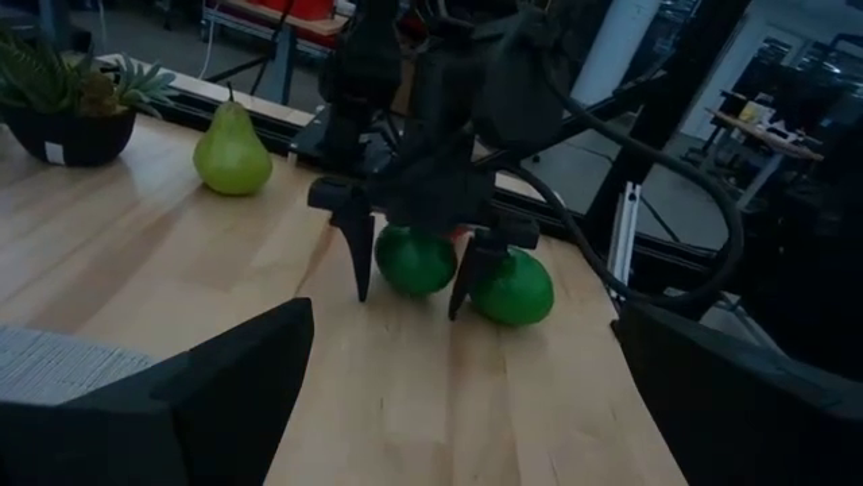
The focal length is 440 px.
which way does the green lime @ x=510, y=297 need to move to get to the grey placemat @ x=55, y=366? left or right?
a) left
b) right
a
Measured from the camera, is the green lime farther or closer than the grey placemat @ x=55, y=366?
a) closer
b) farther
b
